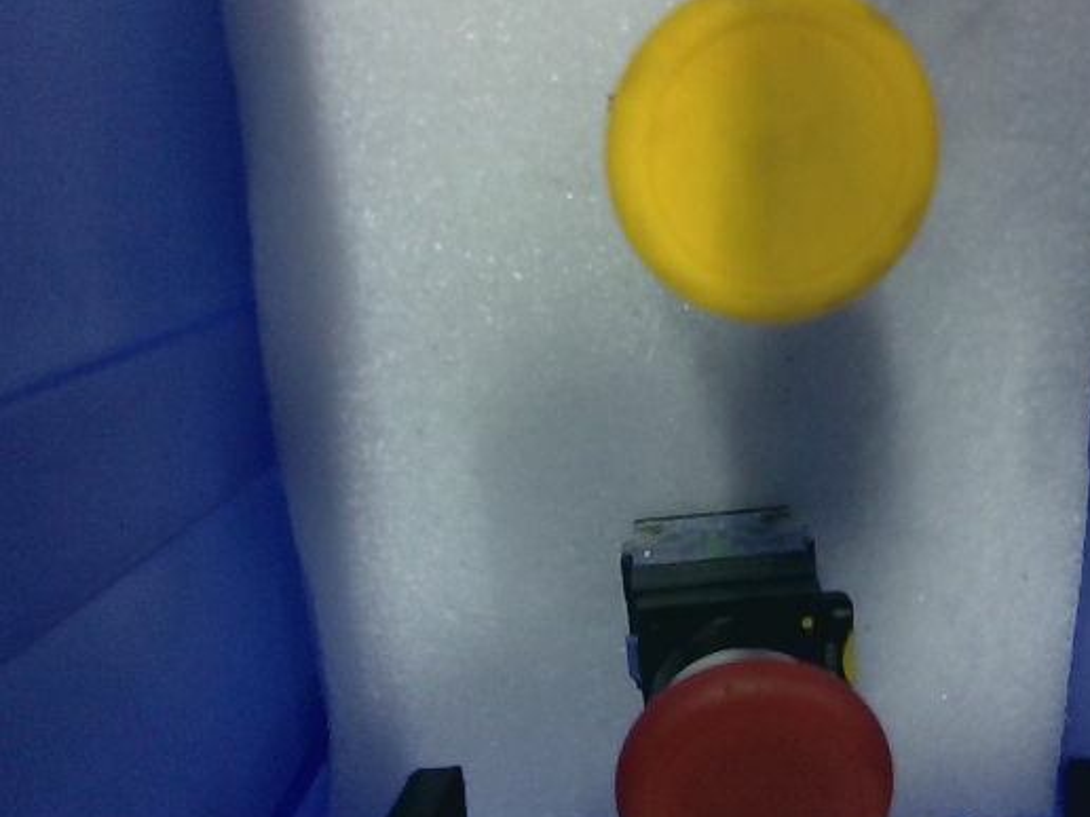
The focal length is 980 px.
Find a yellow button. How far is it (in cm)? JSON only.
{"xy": [772, 146], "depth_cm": 10.9}
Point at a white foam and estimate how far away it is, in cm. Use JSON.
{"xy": [425, 459], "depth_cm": 19.6}
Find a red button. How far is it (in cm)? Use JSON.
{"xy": [755, 780], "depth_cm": 13.1}
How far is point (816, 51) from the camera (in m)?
0.107
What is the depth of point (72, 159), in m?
0.136
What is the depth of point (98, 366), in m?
0.141
